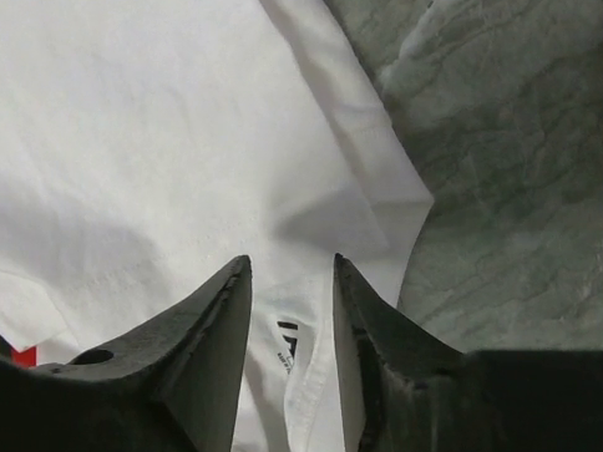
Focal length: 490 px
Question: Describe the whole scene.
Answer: A white cloth, with some folds and layered edges, lies on a grey-green surface with a marbled look. Two dark gripper fingers reach in from the bottom of the view, with a small dark printed mark on the cloth visible between them. A bit of red shows at the lower left.

Question: Judging by depth only, is the spot at (x=196, y=216) nearer to the viewer than the spot at (x=537, y=188)? True or false?
Answer: false

Question: what depth is the spot at (x=355, y=233) at
(in m) Answer in a sentence.
Answer: The camera is 0.165 meters from the spot at (x=355, y=233).

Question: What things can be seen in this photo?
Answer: A white cloth with a dark printed mark, a grey-green marbled surface, a small patch of red at the left edge, and two dark gripper fingers.

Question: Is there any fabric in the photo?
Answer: Yes, a piece of fabric is spread out in view.

